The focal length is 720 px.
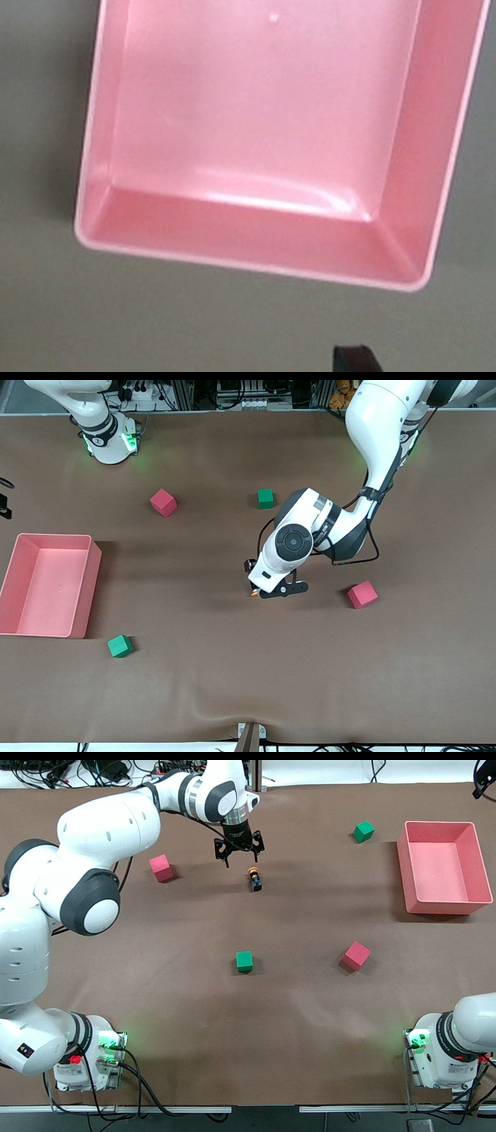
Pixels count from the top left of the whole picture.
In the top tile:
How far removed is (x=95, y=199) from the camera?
1.711 ft

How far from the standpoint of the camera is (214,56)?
1.801 feet

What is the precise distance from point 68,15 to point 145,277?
0.224 meters

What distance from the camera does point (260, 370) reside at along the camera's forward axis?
638mm

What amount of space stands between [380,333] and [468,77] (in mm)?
256

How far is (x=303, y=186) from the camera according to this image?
588 mm

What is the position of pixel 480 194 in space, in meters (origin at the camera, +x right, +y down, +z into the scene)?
(0.184, 0.005, 0.602)

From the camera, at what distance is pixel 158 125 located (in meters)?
0.563

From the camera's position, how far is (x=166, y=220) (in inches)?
21.04

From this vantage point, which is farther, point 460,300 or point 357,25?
point 460,300

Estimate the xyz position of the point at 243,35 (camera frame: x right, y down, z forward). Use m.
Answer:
(-0.003, -0.115, 0.546)

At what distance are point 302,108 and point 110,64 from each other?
0.520 feet

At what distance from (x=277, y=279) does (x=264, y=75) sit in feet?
0.563

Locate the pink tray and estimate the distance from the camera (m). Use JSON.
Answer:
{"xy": [110, 75], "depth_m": 0.499}

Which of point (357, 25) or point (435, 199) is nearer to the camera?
point (435, 199)

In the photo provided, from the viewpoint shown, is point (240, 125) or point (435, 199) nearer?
point (435, 199)

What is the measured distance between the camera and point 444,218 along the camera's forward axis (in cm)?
60.6

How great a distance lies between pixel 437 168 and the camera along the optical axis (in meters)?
0.502
